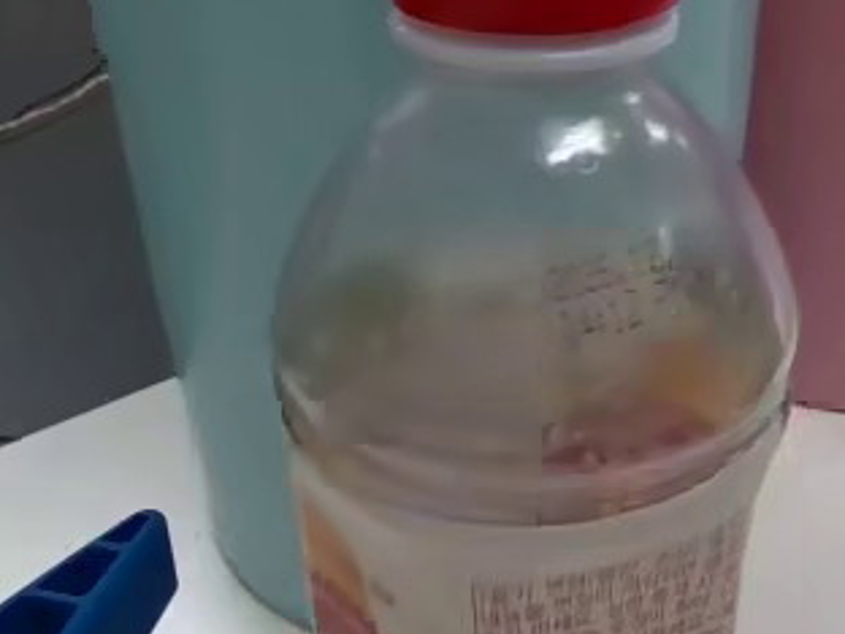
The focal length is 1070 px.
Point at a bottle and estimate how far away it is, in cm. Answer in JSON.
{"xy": [532, 386], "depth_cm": 11.1}
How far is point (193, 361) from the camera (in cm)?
24.8
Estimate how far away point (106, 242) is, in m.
2.272
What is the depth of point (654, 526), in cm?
12.1
